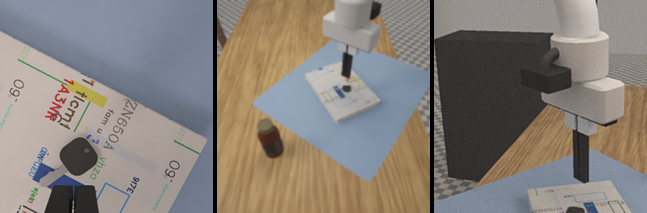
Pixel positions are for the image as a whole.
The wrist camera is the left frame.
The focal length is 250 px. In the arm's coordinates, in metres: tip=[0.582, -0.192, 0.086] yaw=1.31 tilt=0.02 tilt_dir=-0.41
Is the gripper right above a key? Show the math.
Key: pixel (72, 161)
Going straight down, the gripper lands at: (75, 168)
Gap right in the image ≈ -0.002 m
Gap up in the image ≈ 0.007 m
Image right, in the arm's axes = (cos(yaw), sin(yaw)) = (cos(1.31), sin(1.31)) = (0.258, 0.966)
Image up, in the arm's axes = (-sin(yaw), cos(yaw)) = (-0.966, 0.258)
Move = gap right × image right + gap up × image up = -0.002 × (0.258, 0.966) + 0.007 × (-0.966, 0.258) = (-0.007, 0.000) m
Target = tip + move = (0.582, -0.192) + (-0.007, 0.000) = (0.575, -0.192) m
Length of the move = √((-0.007)² + 0.000²) = 0.007 m
Lined up (within 0.02 m)? 0.007 < 0.02, so yes
